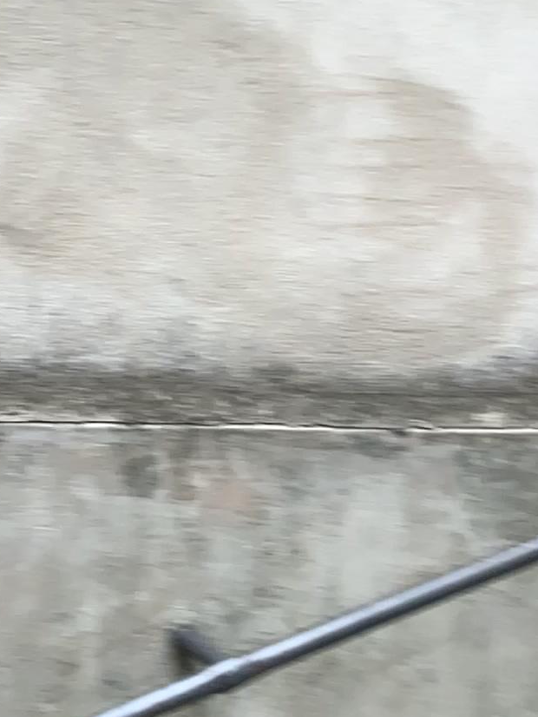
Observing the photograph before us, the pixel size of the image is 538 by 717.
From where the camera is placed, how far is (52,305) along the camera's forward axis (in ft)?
5.14

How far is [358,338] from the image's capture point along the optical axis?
5.65 feet

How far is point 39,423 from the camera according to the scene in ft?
5.03

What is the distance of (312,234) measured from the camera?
171 cm

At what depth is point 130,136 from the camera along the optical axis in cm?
162

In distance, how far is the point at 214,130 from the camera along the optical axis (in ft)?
5.45

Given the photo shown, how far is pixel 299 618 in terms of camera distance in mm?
1658

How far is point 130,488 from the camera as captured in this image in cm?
157
